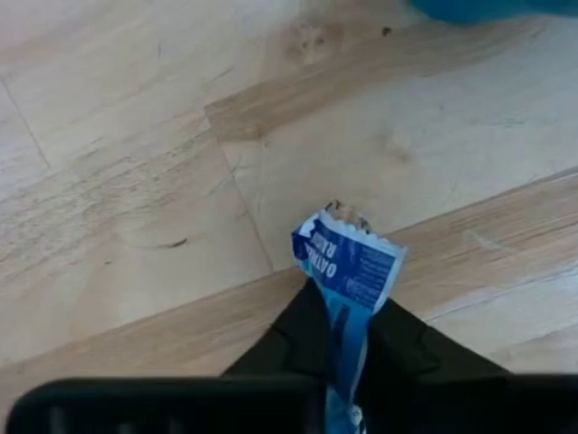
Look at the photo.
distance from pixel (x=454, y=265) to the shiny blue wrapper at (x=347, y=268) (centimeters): 4.6
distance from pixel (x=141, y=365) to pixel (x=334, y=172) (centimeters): 8.6
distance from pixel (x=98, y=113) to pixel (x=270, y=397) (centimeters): 9.4
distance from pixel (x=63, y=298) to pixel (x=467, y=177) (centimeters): 12.3
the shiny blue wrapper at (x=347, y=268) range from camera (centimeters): 8.6
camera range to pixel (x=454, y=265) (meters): 0.114
